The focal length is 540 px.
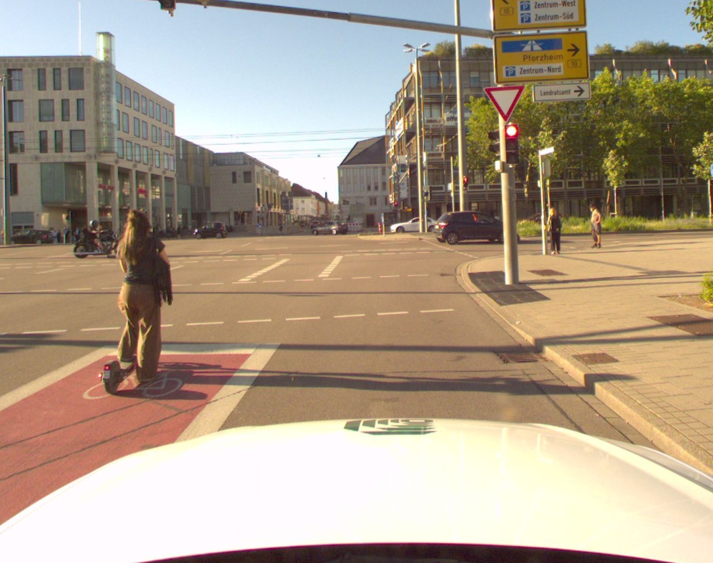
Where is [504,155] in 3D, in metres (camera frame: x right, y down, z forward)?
(16.64, -13.87, 58.59)

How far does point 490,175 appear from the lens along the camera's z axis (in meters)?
71.1

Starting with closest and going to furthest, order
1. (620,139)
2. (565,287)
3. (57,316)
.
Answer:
1. (57,316)
2. (565,287)
3. (620,139)

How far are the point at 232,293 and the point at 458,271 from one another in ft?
19.6

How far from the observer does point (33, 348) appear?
667cm

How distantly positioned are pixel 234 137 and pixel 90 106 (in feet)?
122

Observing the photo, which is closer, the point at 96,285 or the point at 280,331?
the point at 280,331

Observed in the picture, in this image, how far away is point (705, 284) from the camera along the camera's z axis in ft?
26.0

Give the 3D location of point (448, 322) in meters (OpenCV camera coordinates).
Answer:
(1.30, 0.55, 7.58)

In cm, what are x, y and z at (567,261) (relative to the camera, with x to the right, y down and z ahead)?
(590, -55, 1482)

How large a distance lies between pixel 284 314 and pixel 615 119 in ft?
201

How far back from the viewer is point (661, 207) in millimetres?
69744

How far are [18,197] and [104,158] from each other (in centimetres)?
981

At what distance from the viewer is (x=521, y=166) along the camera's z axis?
6566cm

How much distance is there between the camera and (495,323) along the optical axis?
24.6 ft

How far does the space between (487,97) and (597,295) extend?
4.61 meters

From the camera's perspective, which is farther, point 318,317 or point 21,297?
point 21,297

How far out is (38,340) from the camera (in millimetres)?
7212

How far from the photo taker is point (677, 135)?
2329 inches

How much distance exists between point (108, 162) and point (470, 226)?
5517 centimetres

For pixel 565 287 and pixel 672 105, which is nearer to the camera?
pixel 565 287

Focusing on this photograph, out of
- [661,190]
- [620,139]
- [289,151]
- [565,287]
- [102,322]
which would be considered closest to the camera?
[102,322]

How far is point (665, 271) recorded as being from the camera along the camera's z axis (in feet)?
38.0
